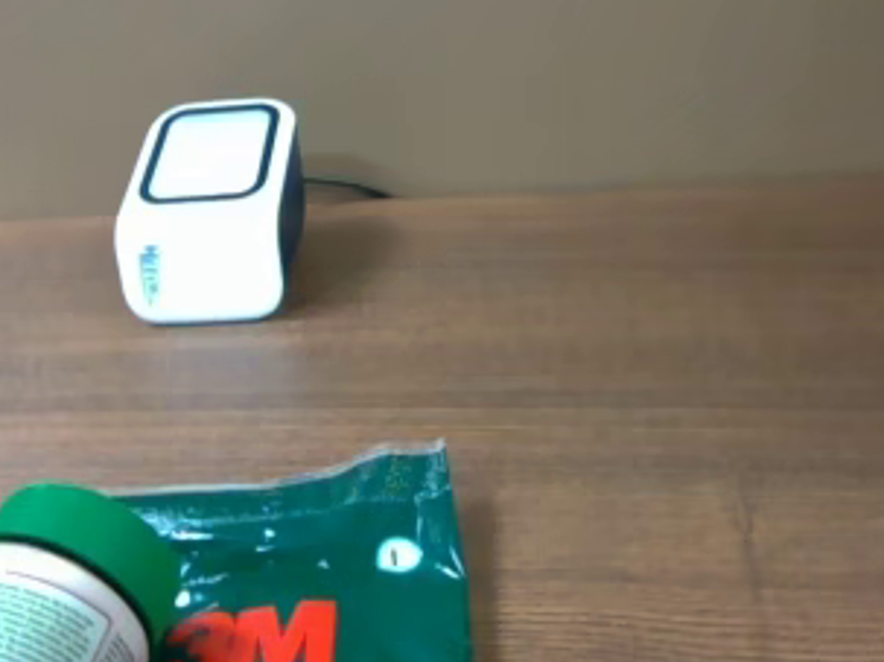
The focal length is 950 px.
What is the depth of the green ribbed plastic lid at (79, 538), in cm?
28.5
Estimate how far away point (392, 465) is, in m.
0.356
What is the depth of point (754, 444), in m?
0.386
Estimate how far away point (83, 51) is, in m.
0.616
